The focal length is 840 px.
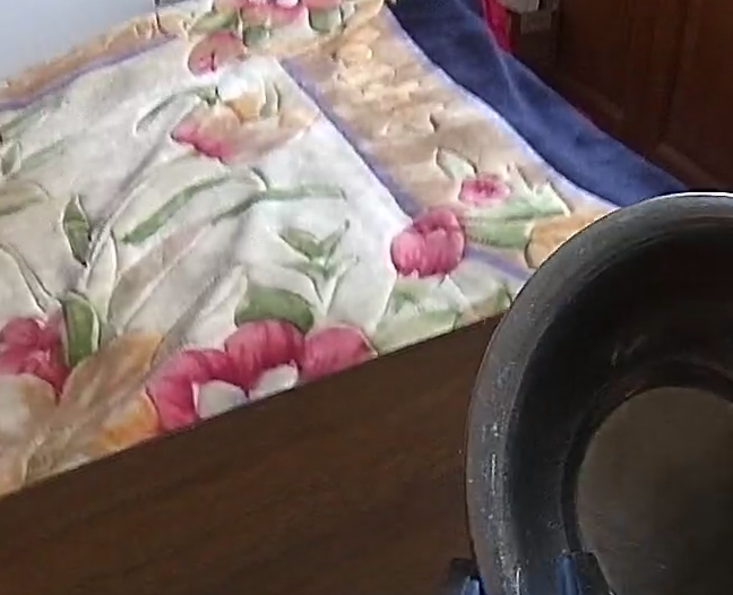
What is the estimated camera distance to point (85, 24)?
70.07 inches

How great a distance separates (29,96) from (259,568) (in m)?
0.971

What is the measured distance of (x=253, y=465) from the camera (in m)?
0.255

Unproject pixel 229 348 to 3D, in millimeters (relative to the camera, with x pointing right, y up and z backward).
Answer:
(-110, -39, -666)

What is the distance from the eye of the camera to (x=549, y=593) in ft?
0.496

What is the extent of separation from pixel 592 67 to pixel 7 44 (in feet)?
4.188

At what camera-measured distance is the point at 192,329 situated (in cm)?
68.8

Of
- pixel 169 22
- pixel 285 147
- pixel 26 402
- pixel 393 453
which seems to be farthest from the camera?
pixel 169 22

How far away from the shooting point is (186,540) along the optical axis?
0.236m

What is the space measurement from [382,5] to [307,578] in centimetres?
98.8

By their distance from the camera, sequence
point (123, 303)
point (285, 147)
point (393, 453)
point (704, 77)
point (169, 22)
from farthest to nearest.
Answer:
point (704, 77), point (169, 22), point (285, 147), point (123, 303), point (393, 453)

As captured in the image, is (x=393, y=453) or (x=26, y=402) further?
(x=26, y=402)

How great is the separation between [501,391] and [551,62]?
1.728 m

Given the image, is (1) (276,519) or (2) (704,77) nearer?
(1) (276,519)

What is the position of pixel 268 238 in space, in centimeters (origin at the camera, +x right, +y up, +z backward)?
(-9.0, 5.4, -76.8)

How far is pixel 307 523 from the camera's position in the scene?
0.783 feet

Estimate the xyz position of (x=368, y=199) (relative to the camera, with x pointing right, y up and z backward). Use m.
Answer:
(0.000, 0.093, -0.807)

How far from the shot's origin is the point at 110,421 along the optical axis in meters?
0.620

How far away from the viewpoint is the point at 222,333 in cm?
68.1

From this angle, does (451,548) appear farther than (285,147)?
No

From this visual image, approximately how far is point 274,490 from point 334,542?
26 millimetres

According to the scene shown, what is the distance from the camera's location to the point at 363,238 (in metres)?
0.763

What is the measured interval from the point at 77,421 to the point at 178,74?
544 mm
